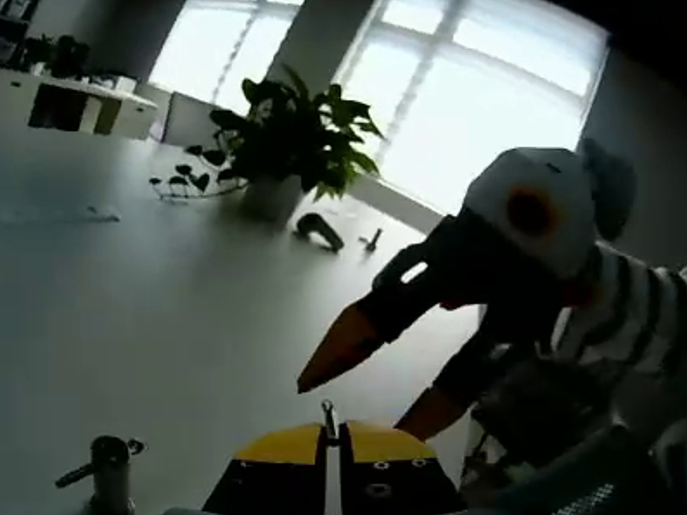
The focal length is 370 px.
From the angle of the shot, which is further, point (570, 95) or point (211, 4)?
point (211, 4)

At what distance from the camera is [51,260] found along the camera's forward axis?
0.31 meters

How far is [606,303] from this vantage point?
0.753ft

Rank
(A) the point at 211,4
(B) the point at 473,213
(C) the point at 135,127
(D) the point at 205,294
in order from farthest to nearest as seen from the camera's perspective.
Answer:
(A) the point at 211,4, (C) the point at 135,127, (D) the point at 205,294, (B) the point at 473,213

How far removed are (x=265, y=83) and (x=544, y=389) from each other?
4.805 ft

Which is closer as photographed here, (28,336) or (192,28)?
(28,336)

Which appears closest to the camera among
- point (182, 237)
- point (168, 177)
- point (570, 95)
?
point (182, 237)

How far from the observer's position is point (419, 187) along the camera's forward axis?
2399mm

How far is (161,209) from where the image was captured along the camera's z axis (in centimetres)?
60.7

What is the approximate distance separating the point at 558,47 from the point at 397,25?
46.99 inches

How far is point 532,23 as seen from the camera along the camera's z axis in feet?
6.43

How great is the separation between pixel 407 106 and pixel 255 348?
93.31 inches

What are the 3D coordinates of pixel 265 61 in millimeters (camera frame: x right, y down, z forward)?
(-658, -1712, 2818)

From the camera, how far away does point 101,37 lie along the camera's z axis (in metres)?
3.53

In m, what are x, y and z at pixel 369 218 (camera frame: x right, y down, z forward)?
(0.111, -0.165, 1.548)

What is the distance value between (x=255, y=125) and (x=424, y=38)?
213.0cm

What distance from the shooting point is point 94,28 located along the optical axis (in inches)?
132.30

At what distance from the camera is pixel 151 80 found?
3.36 metres

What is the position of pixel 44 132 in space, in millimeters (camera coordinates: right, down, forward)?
(-802, -347, 703)

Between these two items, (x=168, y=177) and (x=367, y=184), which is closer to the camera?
(x=168, y=177)

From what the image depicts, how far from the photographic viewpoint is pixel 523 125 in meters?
2.10

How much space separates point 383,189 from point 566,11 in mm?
1994

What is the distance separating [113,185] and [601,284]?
2.466 ft
